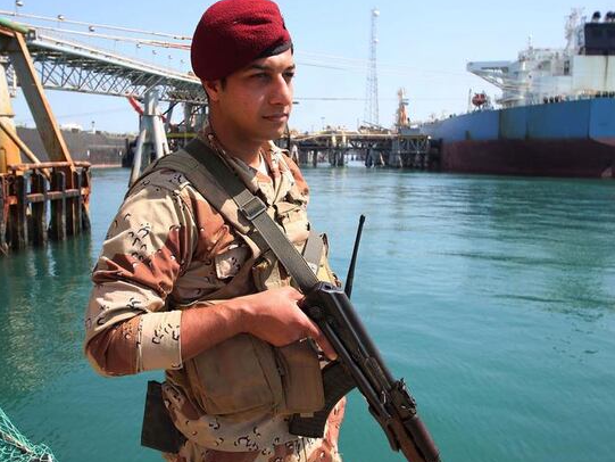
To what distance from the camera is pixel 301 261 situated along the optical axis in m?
1.54

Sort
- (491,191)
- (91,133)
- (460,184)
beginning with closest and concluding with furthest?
(491,191), (460,184), (91,133)

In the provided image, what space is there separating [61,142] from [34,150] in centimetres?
3671

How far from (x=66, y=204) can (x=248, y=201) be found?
16.4 meters

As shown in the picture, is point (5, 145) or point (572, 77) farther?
point (572, 77)

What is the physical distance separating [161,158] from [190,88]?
177 feet

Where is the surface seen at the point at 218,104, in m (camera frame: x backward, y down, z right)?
(-1.67, -0.35, -0.24)

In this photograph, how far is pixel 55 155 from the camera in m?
17.2

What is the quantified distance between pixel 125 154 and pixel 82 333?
66.1 meters

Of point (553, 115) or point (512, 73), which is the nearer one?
point (553, 115)

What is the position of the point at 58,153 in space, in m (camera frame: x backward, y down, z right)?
(-17.15, -2.24, -7.15)

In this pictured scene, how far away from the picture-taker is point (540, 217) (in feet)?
74.9

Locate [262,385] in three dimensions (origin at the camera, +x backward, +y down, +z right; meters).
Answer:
(-1.52, 0.39, -0.12)

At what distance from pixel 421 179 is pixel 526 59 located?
1344 centimetres

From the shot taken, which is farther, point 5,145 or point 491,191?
point 491,191

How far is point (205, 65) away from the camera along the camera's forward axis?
1.58 metres

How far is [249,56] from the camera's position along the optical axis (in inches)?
60.6

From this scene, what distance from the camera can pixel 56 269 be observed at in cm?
1281

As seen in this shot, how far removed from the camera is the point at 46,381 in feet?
21.6

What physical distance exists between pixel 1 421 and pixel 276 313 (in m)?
3.12

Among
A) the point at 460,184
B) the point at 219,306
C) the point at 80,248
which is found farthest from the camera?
the point at 460,184

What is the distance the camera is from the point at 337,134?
77.2 m

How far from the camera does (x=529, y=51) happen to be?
5214cm
